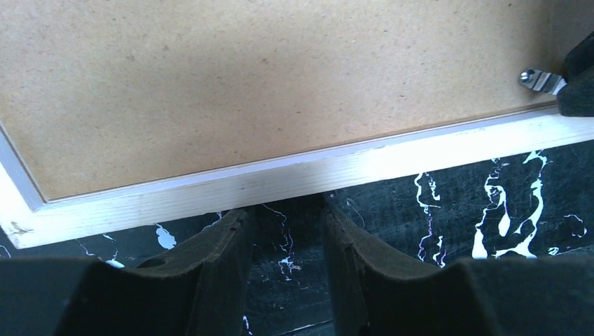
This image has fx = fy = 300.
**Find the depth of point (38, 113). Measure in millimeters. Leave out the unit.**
117

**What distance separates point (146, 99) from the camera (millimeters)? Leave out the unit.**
118

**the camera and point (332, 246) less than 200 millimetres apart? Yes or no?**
Yes

